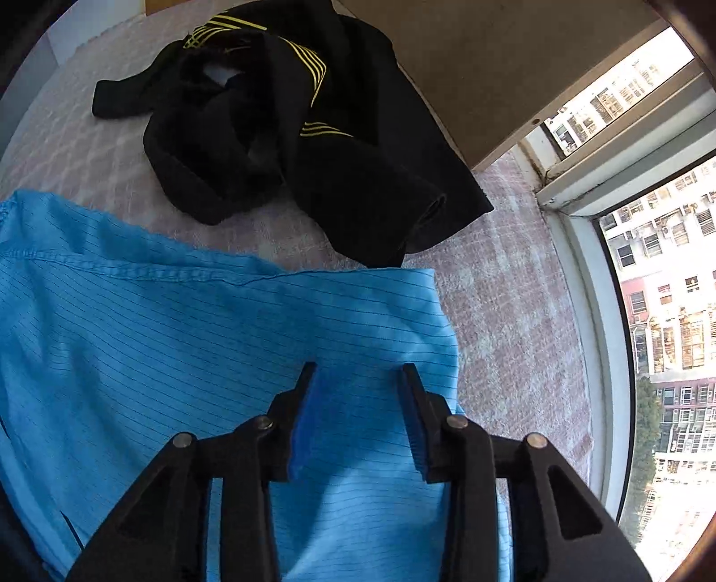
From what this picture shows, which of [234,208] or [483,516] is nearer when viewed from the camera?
[483,516]

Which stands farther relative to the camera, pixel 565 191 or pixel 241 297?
pixel 565 191

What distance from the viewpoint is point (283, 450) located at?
0.232 ft

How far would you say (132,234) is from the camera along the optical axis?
0.120 meters

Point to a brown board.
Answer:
[492,67]

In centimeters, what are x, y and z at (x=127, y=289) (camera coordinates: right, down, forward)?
(-13.8, -0.5, 12.1)

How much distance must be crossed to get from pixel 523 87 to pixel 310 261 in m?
0.202

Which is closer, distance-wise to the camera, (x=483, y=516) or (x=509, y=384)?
(x=483, y=516)

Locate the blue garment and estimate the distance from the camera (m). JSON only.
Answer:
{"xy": [179, 336], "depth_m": 0.123}

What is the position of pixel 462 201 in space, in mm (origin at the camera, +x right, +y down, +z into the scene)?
(70, -66, 172)

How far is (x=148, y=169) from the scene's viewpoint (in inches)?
5.69

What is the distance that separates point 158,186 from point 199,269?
0.282 feet

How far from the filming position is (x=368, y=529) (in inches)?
4.20

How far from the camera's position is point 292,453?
0.071 m

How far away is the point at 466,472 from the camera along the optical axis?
0.058 meters

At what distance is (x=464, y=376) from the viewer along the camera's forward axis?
15.6cm

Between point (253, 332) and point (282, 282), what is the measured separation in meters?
0.029

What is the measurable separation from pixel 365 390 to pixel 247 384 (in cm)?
5.9

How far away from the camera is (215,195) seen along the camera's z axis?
142mm
